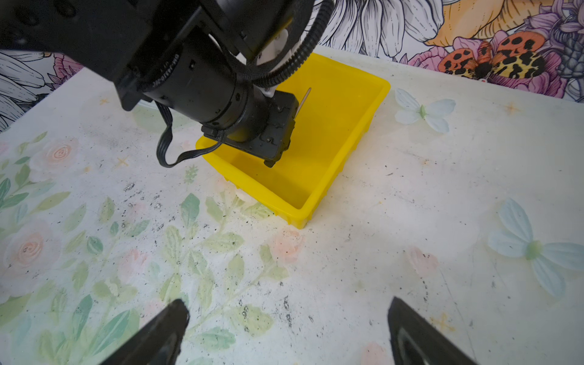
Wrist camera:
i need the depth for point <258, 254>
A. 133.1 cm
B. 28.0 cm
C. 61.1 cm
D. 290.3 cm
B
